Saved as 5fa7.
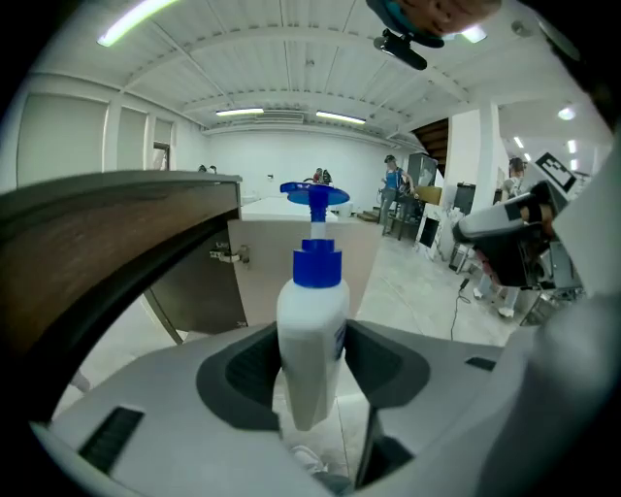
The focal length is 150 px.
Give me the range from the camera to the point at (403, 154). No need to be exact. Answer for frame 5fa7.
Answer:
around 14 ft
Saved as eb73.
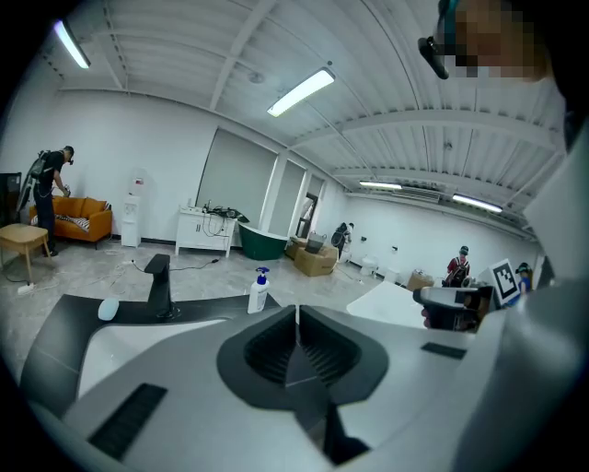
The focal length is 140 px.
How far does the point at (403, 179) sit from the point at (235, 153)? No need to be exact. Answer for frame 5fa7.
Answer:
around 16 ft
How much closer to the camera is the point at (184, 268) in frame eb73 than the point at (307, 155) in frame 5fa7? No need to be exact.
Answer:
8 ft
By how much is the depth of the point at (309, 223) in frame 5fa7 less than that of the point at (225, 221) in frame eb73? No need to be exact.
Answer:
7 ft
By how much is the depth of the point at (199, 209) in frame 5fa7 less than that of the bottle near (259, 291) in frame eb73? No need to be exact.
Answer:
1 ft
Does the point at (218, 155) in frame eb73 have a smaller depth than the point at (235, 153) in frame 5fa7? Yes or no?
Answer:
yes
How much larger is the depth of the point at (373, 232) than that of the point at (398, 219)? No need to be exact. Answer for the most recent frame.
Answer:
around 2 ft
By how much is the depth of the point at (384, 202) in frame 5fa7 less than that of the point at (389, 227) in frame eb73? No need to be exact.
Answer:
4 ft
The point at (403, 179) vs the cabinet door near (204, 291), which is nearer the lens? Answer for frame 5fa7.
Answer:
the cabinet door near (204, 291)
